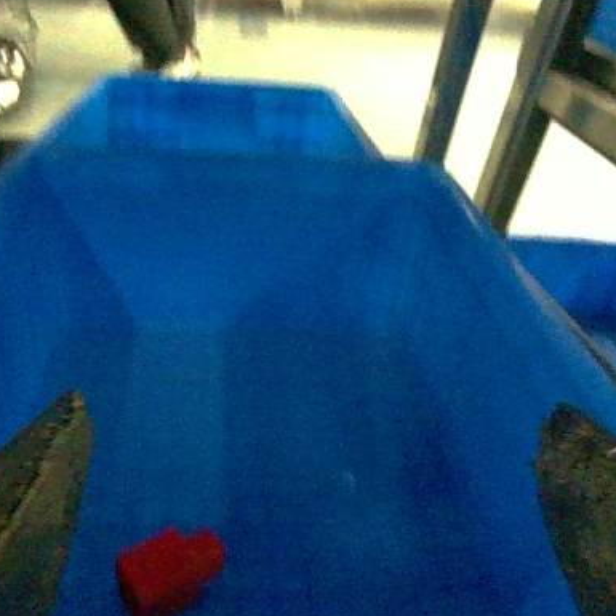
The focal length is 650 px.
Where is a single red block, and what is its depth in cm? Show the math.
Location: (168, 573)
Edge pixels: (123, 597), (223, 544)
Size in pixels = √((223 − 123)² + (597 − 544)²) = 113 px
Actual size ≈ 5.8 cm
Distance = focal length × actual size ÷ size in pixels = 650 × 5.8 ÷ 113 = 33.4 cm
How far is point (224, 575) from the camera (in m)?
0.383
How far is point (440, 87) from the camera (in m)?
0.885
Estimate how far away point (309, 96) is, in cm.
91.3
